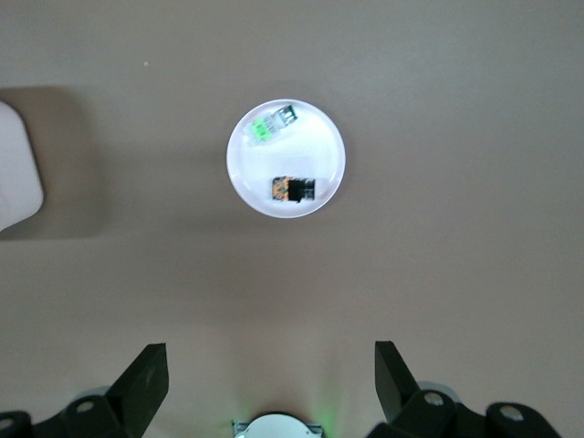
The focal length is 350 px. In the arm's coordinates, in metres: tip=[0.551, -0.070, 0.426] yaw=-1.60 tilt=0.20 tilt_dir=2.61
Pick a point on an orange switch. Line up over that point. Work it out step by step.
Orange switch: at (294, 189)
Spot straight below the gripper: (309, 184)
Offset right in the picture ≈ -0.023 m
Offset up in the picture ≈ -0.007 m
Picture right, in the arm's axes = (cos(yaw), sin(yaw)) = (cos(-1.60), sin(-1.60)) = (-0.029, -1.000)
Picture up, in the arm's axes = (-sin(yaw), cos(yaw)) = (1.000, -0.029)
Move = offset right · picture right + offset up · picture up = -0.023 · (-0.029, -1.000) + (-0.007) · (1.000, -0.029) = (-0.006, 0.023) m
Target = tip + move = (0.551, -0.070) + (-0.006, 0.023) = (0.545, -0.047) m
Distance to move = √((-0.006)² + 0.023²) = 0.024 m
Already lined up (within 0.02 m)? 0.024 ≥ 0.02, so no
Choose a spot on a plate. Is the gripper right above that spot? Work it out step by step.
Plate: at (320, 146)
Spot straight below the gripper: (309, 184)
Offset right in the picture ≈ 0.017 m
Offset up in the picture ≈ 0.057 m
Picture right, in the arm's axes = (cos(yaw), sin(yaw)) = (cos(-1.60), sin(-1.60)) = (-0.029, -1.000)
Picture up, in the arm's axes = (-sin(yaw), cos(yaw)) = (1.000, -0.029)
Move = offset right · picture right + offset up · picture up = 0.017 · (-0.029, -1.000) + 0.057 · (1.000, -0.029) = (0.057, -0.019) m
Target = tip + move = (0.551, -0.070) + (0.057, -0.019) = (0.608, -0.089) m
Distance to move = √(0.057² + (-0.019)²) = 0.060 m
Lined up (within 0.02 m)? 0.060 ≥ 0.02, so no
